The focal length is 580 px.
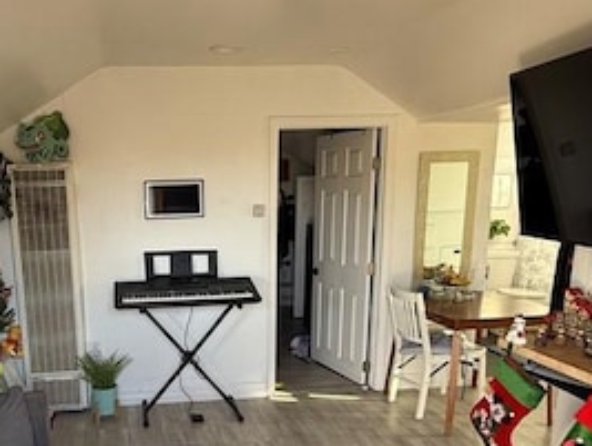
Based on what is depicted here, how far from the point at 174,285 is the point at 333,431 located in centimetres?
144

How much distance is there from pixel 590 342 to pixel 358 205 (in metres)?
2.14

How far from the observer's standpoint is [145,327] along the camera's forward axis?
13.4 feet

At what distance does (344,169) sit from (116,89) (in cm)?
188

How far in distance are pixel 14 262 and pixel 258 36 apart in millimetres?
2163

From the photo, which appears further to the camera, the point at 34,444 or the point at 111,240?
the point at 111,240

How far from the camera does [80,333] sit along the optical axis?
3839 mm

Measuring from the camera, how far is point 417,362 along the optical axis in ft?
14.4

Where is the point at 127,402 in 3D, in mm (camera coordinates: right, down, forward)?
(-1269, 1352, 4024)

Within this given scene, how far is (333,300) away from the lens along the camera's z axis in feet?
16.4

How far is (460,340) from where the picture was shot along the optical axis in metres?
3.89

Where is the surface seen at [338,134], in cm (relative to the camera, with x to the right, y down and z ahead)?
(26, -66, 493)

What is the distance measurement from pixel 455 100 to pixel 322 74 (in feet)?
3.05

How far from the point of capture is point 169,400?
414 centimetres

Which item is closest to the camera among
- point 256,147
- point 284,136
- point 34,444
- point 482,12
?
point 34,444

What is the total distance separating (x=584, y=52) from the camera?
8.34 ft

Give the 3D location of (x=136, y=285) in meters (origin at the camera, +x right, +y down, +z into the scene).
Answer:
(-1.13, 0.44, 3.87)

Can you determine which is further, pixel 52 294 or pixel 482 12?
pixel 52 294

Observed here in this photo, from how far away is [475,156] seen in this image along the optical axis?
465 centimetres

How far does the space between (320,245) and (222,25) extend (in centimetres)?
252

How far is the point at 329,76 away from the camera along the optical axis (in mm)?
4344

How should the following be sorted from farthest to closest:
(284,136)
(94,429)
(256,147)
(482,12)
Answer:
(284,136)
(256,147)
(94,429)
(482,12)

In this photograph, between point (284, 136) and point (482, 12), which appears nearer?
point (482, 12)
